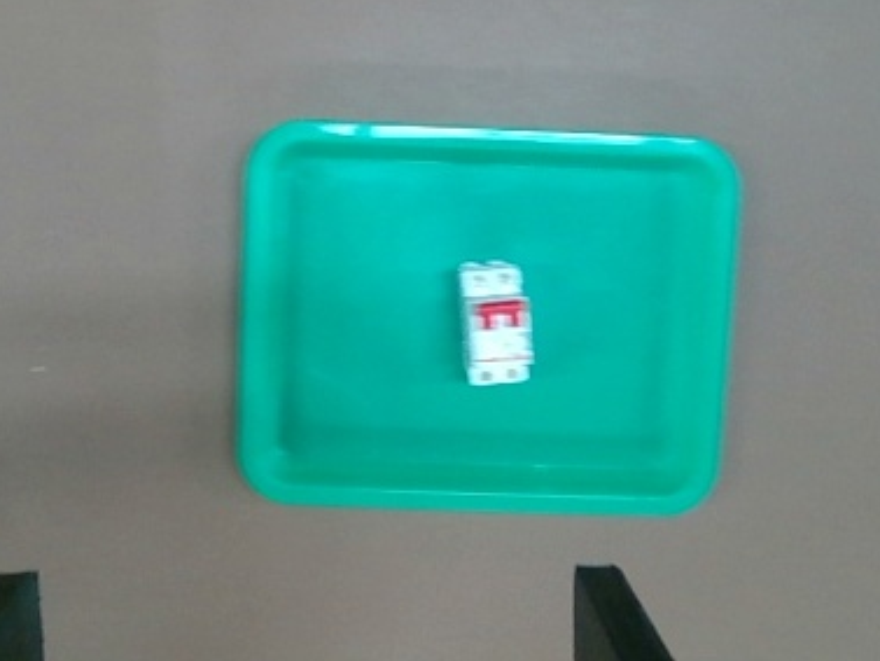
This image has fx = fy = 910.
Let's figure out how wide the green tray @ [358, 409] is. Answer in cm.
33.0
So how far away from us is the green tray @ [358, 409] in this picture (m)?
0.647
